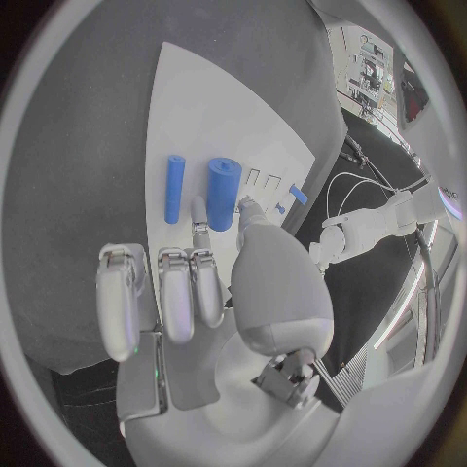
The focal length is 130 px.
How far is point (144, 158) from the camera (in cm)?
8.8
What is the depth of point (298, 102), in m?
0.152
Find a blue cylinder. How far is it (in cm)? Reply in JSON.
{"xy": [224, 175], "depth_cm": 11.1}
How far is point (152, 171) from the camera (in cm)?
9.5
